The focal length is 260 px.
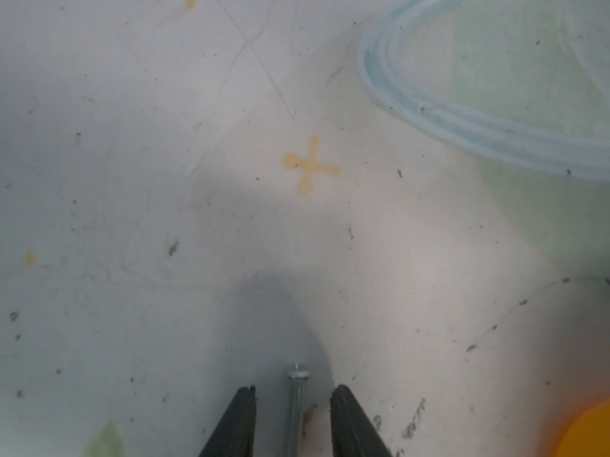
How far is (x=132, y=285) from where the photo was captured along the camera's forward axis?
9.4 cm

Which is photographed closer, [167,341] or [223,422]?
[223,422]

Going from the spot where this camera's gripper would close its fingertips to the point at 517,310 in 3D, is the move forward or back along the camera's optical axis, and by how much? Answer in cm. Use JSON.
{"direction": "forward", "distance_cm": 2.0}

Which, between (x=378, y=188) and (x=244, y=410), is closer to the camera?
(x=244, y=410)

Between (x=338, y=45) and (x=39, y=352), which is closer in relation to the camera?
(x=39, y=352)

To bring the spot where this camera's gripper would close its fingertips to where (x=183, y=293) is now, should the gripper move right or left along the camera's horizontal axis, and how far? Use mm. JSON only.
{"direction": "left", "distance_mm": 43}

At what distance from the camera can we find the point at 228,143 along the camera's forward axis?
0.106 metres

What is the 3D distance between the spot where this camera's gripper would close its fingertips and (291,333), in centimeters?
1.8

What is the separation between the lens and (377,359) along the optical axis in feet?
0.332

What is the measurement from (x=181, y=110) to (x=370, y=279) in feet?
0.333

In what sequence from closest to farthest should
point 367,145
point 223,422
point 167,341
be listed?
point 223,422
point 167,341
point 367,145

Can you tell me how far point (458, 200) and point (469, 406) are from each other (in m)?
0.080

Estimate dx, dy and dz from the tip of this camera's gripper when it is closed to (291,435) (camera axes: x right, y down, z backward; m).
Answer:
(-0.001, 0.017, -0.001)

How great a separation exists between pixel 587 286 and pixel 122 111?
20.9cm

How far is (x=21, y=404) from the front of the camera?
0.273 ft

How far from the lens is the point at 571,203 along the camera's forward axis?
0.122 meters

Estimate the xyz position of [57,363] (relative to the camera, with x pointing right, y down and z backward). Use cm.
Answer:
(-9.1, 4.6, -8.7)

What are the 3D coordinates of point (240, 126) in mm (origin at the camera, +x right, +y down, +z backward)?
(-27, -39, -108)

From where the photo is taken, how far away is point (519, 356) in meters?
0.109

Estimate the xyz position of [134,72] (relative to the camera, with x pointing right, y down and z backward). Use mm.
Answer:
(-70, -59, -106)

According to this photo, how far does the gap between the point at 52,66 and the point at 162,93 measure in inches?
1.71

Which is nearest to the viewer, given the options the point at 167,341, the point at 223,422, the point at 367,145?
the point at 223,422

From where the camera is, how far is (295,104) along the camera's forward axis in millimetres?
112

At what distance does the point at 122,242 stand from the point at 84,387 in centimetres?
5.1

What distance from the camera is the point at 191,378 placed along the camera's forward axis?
92 mm

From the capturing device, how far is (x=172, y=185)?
0.101 metres
